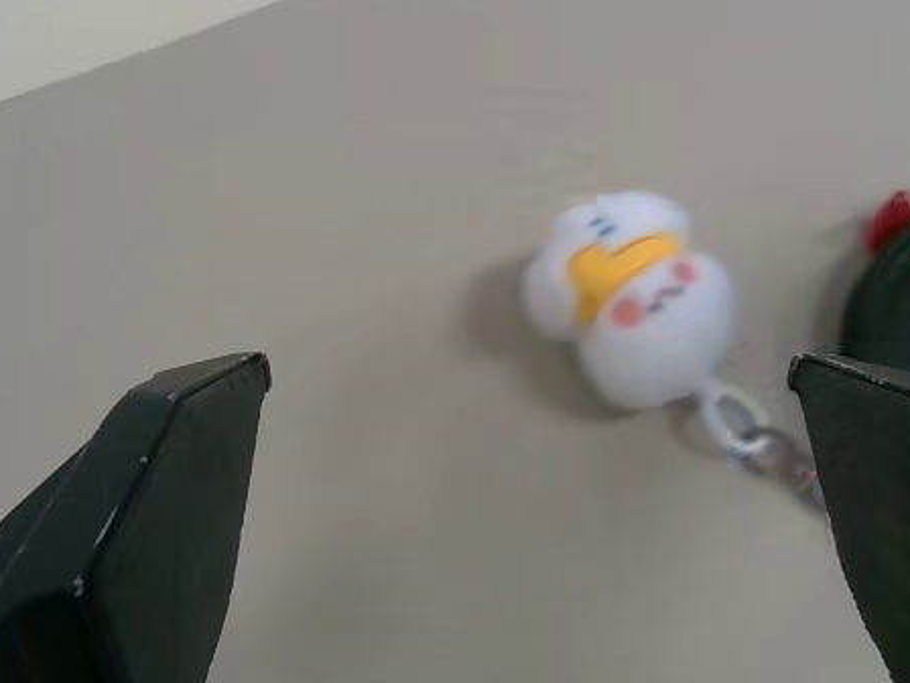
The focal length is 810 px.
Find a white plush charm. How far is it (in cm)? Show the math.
Pixel: (618, 283)
Opposite edges: (560, 215), (712, 376)
Size in the image = √((712 - 560)² + (376 - 215)²) = 221 px
True size ≈ 6.5 cm
Distance from the camera = focal length · true size / size in the image = 810 · 6.5 / 221 = 23.8 cm
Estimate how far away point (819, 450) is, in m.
0.098
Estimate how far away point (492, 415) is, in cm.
23.8
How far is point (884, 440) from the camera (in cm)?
8.2
